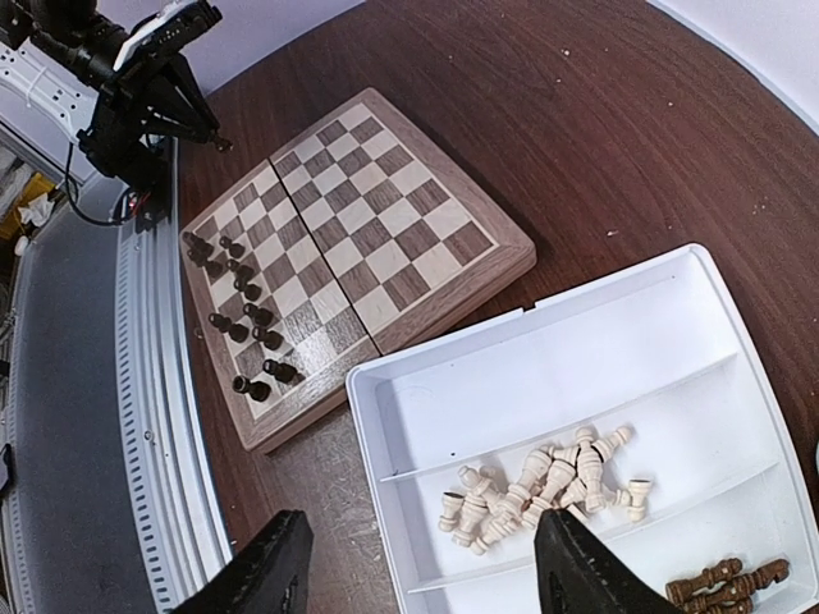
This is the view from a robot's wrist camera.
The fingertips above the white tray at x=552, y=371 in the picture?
No.
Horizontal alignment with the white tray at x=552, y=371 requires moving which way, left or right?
Right, as far as I can tell.
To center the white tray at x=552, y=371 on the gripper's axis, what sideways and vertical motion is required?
You'd move 3.8 inches to the right and 3.1 inches down.
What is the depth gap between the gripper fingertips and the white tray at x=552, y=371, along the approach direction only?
Approx. 7.6 inches.
